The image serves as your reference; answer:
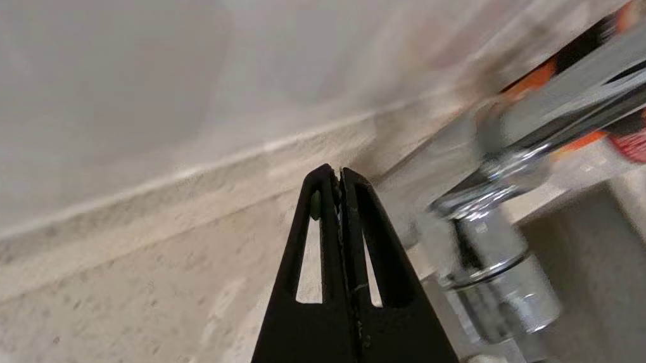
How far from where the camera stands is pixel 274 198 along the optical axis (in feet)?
0.815

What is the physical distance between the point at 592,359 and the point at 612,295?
0.276ft

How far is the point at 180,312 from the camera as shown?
211 mm

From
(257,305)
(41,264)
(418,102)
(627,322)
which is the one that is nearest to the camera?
(41,264)

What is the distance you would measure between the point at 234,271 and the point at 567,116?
176mm

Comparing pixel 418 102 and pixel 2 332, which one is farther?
pixel 418 102

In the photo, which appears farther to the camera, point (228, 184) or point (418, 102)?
point (418, 102)

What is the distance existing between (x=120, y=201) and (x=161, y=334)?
0.238 ft

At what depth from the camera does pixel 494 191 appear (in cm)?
18.7

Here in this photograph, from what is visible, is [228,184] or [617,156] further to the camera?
[617,156]

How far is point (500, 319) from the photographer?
7.82 inches

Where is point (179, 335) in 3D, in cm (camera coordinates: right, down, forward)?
(-7.6, 8.1, 20.6)

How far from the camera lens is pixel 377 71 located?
0.201 m

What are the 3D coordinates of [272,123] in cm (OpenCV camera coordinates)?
(-2.5, -2.8, 19.9)

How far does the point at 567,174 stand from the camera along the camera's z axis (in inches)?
13.01

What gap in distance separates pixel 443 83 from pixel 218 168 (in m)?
0.151

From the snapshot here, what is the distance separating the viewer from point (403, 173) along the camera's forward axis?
22.3cm

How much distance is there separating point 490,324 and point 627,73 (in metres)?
0.125

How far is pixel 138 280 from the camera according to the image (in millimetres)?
208

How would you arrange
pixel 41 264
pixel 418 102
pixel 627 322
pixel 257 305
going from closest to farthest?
pixel 41 264
pixel 257 305
pixel 418 102
pixel 627 322

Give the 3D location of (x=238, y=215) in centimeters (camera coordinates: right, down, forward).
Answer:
(-5.1, 2.0, 24.2)

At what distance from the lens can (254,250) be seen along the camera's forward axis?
23.8 cm
